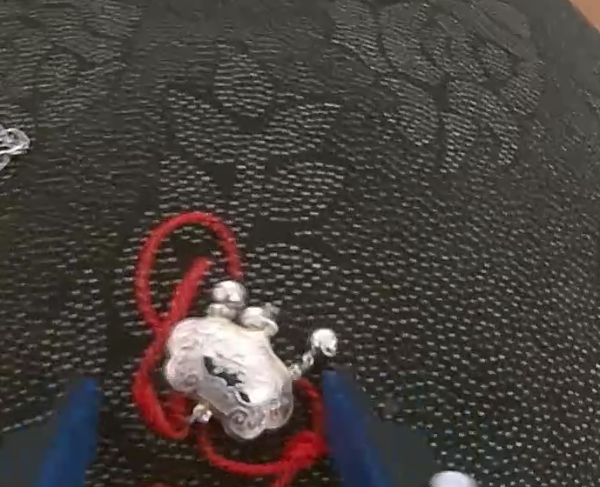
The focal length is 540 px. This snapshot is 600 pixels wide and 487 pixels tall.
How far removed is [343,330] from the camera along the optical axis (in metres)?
0.135

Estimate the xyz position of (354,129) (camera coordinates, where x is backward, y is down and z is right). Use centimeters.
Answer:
(-16.5, -3.6, 1.8)

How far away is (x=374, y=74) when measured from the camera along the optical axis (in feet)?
0.584

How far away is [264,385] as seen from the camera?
0.366 ft

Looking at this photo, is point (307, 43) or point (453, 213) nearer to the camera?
point (453, 213)

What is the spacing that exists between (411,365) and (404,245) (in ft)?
0.112

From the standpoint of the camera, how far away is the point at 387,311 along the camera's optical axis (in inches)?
5.46

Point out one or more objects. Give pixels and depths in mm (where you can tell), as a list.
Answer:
- silver lock pendant (227, 372): 111 mm
- red cord (183, 296)

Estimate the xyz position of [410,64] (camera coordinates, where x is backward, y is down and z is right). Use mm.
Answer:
(-183, -64, 41)

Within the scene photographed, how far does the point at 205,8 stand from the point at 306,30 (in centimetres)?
3.9

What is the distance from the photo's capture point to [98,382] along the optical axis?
0.393ft

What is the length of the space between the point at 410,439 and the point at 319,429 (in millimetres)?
34

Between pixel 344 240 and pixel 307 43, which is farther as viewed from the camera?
pixel 307 43

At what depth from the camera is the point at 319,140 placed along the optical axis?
0.529 ft

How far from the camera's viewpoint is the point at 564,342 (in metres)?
0.142

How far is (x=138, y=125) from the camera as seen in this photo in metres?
0.155

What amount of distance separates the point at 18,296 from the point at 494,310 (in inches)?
5.11

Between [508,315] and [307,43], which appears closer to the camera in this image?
[508,315]
